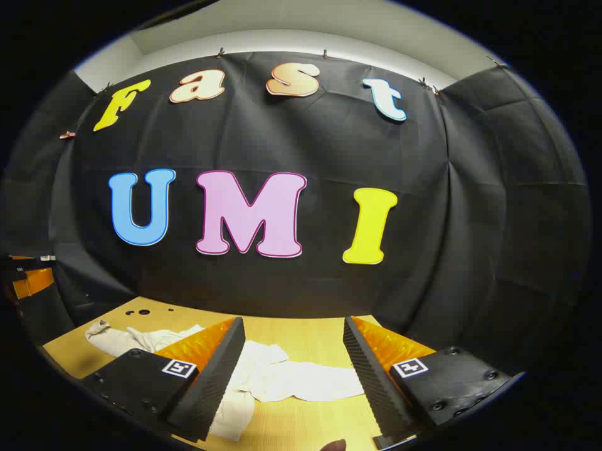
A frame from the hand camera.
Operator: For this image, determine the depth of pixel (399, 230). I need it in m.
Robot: 0.788m
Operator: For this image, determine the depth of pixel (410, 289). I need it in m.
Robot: 0.821m
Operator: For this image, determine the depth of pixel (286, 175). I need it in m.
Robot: 0.688m
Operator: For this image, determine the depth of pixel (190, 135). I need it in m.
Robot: 0.599m
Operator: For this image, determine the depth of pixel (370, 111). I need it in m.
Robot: 0.741m
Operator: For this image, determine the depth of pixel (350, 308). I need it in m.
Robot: 0.791m
